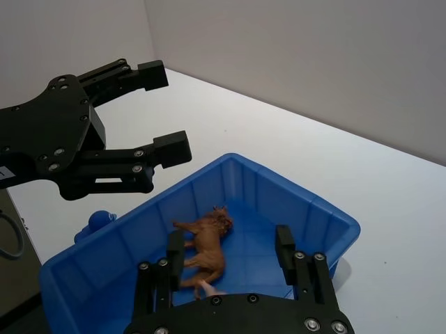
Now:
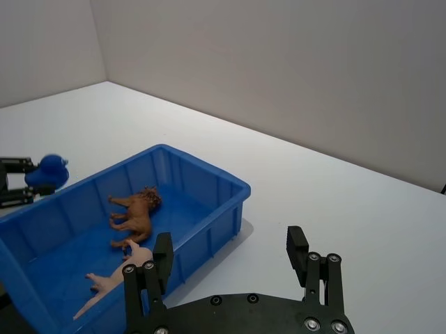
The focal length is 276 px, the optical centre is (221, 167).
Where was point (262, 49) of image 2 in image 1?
[354, 27]
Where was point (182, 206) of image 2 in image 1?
[258, 231]
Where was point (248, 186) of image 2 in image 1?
[356, 224]
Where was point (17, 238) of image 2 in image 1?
[74, 274]
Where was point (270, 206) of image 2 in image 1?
[369, 236]
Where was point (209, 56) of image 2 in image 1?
[280, 37]
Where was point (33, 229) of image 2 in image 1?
[92, 263]
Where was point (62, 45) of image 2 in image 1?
[113, 29]
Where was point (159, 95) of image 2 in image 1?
[215, 82]
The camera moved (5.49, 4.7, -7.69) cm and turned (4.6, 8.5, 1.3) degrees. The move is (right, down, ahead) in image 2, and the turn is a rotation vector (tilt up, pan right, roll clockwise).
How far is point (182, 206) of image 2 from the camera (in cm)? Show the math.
Same point in image 1: (258, 231)
Lens distortion: small
With the camera's turn undone = (258, 231) rotated by (-4.6, -8.5, -1.3) degrees = (219, 254)
Parallax in y = 254 - 206 = 48 px
Pixels from centre = 254 - 167 = 87 px
Depth = (focal length * move down - pixels from centre * move ahead) / parallax = (276 * 4.7 - 87 * (-7.69)) / 48 = (1297.2 - (-669.03)) / 48 = 1966.23 / 48 = 41.0 cm
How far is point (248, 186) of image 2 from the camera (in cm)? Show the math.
Same point in image 1: (356, 224)
Lens distortion: small
With the camera's turn undone = (356, 224) rotated by (-4.6, -8.5, -1.3) degrees = (312, 241)
Parallax in x = 312 - 248 = 64 px
Pixels from centre = 312 - 221 = 91 px
Depth = (focal length * move right - pixels from centre * move ahead) / parallax = (276 * 5.49 - 91 * (-7.69)) / 64 = (1515.24 - (-699.79)) / 64 = 2215.03 / 64 = 34.6 cm
